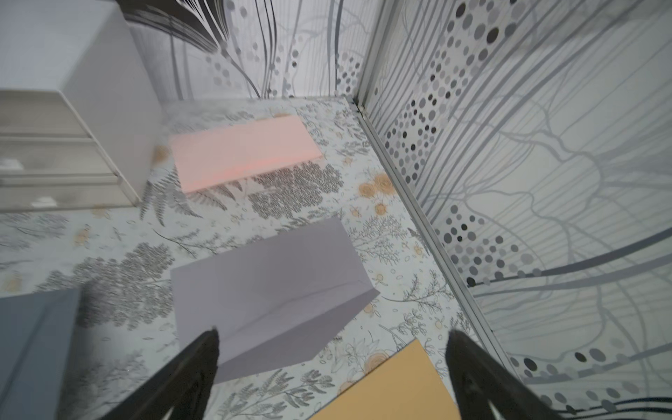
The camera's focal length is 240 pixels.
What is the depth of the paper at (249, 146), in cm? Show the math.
True size ≈ 21.7 cm
Opposite edges: (176, 165), (307, 132)
Apparent size = √((307 − 176)² + (165 − 132)²) = 135 px
Distance from the camera = focal length × true size ÷ apparent size = 240 × 21.7 ÷ 135 = 38.6 cm
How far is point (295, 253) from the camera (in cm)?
31.0
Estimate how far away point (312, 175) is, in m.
0.39
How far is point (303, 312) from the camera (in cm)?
27.4
